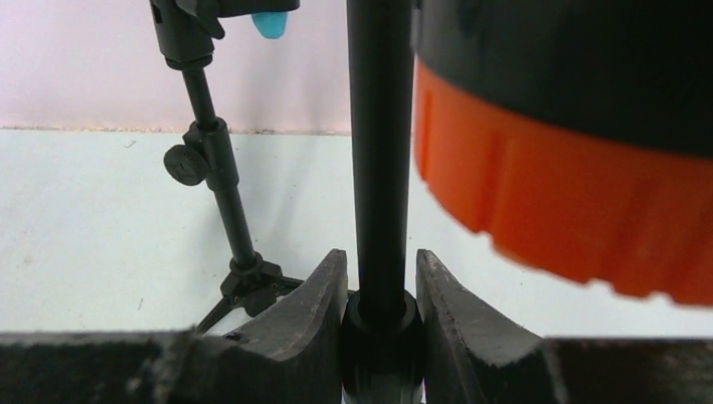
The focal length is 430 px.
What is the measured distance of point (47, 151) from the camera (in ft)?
1.60

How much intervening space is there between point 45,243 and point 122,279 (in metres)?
0.09

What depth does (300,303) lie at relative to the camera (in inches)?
3.80

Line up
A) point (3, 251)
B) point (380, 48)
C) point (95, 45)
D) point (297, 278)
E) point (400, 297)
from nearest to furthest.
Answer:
point (380, 48) < point (400, 297) < point (297, 278) < point (3, 251) < point (95, 45)

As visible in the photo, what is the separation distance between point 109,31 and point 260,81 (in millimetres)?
157

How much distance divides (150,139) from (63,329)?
0.807 feet

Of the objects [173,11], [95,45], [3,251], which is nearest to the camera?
[173,11]

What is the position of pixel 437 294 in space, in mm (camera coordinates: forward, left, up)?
(100, -19, -22)

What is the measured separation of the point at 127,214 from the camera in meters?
0.41

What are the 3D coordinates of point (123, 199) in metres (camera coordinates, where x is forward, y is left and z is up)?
(0.427, 0.223, 0.002)

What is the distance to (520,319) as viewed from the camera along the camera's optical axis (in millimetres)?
323

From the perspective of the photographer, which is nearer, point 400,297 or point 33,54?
point 400,297

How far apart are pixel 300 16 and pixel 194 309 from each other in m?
0.30

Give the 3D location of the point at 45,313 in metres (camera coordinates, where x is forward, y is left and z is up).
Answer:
(0.331, 0.229, -0.082)

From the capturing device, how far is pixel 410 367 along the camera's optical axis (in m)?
0.11

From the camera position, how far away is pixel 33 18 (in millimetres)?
457

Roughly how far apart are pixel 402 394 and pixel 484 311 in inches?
1.48

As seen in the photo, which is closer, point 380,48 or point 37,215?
point 380,48

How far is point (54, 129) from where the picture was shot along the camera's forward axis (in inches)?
21.43

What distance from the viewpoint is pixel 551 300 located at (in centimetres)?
33.5

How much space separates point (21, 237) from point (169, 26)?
305 mm

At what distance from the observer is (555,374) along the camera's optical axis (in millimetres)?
38

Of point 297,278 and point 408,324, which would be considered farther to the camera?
point 297,278
